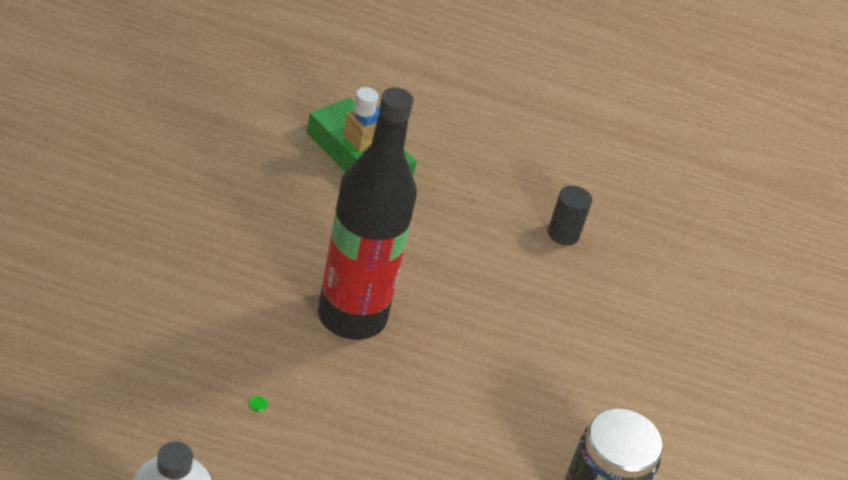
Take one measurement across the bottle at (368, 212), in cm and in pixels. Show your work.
Physical size ≈ 7.5 cm
Endpoints: (336, 205), (410, 221)
Size in the image = √((410 − 336)² + (221 − 205)²) = 76 px
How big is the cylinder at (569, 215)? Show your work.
Physical size ≈ 6.9 cm
Endpoints: (560, 243), (579, 187)
Size in the image = √((579 − 560)² + (243 − 187)²) = 59 px
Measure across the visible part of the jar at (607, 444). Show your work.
Physical size ≈ 7.8 cm
Endpoints: (578, 444), (662, 444)
Size in the image = 662 − 578 = 84 px
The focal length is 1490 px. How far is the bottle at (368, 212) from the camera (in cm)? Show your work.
Depth = focal length × physical size ÷ size in the image = 1490 × 7.5 ÷ 76 = 147.0 cm
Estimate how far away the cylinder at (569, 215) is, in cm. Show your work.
Depth = focal length × physical size ÷ size in the image = 1490 × 6.9 ÷ 59 = 174.3 cm
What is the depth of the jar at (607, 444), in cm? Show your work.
Depth = focal length × physical size ÷ size in the image = 1490 × 7.8 ÷ 84 = 138.4 cm
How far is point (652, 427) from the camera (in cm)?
141.6
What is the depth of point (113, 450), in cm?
142.0
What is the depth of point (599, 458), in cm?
138.4
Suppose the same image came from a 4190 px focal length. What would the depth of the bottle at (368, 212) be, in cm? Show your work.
Depth = focal length × physical size ÷ size in the image = 4190 × 7.5 ÷ 76 = 413.5 cm
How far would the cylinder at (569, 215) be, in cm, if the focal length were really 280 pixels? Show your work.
Depth = focal length × physical size ÷ size in the image = 280 × 6.9 ÷ 59 = 32.7 cm
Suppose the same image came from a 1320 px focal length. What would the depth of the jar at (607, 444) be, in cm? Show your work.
Depth = focal length × physical size ÷ size in the image = 1320 × 7.8 ÷ 84 = 122.6 cm
